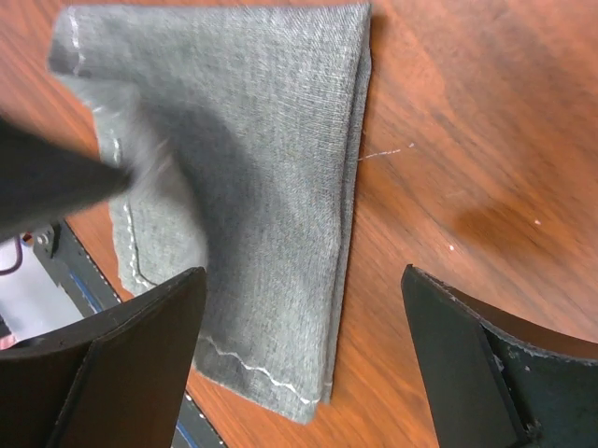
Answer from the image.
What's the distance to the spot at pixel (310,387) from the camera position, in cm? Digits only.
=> 24.3
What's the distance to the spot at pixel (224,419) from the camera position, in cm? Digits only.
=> 36.4
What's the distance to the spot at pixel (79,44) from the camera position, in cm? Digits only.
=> 28.4
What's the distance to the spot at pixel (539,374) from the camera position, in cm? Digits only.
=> 6.3
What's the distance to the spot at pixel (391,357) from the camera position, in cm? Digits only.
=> 21.7
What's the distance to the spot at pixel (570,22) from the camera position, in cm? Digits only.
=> 12.5
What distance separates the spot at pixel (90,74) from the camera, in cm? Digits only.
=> 28.9
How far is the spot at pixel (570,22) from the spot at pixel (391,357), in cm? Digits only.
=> 17.8
